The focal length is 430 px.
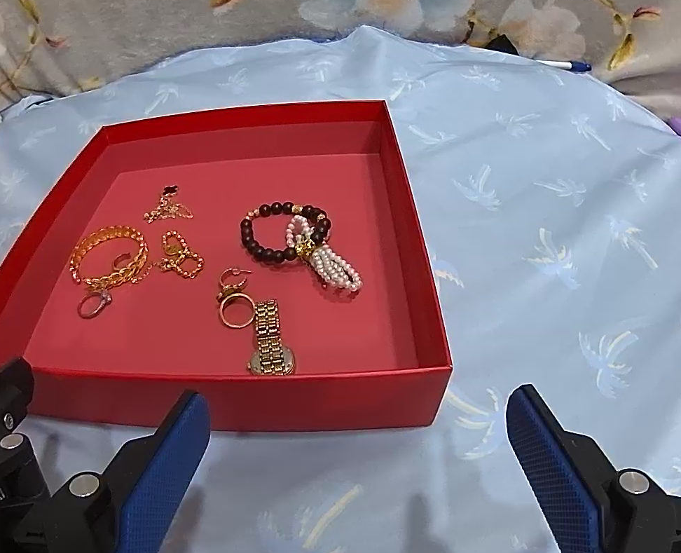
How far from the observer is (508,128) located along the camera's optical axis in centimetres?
36.2

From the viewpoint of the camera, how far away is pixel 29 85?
1.585 feet

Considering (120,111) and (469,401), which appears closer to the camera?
(469,401)

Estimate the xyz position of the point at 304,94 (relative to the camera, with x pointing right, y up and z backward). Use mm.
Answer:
(-36, 176, -396)

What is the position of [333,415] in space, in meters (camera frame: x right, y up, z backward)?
(-0.003, -0.057, -0.173)

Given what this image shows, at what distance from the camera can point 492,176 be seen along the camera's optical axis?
32.6 cm

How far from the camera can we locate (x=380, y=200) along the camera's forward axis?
30.3 cm

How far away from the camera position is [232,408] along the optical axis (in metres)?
0.168

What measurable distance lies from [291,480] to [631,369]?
18.9 cm

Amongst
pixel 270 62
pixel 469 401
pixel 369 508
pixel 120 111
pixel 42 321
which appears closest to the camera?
pixel 369 508

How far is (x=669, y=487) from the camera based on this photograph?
0.482ft

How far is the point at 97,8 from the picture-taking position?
0.413 m

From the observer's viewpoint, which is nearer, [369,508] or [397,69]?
[369,508]

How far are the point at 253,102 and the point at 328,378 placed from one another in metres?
0.325

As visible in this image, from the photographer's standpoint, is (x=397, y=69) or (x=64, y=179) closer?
(x=64, y=179)

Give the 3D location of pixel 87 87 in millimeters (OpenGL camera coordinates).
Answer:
(-368, 271, -507)

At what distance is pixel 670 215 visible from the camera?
30.1 centimetres

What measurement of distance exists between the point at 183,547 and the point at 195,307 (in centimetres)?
13.3

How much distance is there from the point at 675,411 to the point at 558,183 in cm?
21.5

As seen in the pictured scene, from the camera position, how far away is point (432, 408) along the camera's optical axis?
0.571 ft

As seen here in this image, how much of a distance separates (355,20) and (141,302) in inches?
16.64

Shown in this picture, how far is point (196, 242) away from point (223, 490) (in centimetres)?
16.6

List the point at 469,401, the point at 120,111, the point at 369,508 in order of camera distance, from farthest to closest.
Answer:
1. the point at 120,111
2. the point at 469,401
3. the point at 369,508
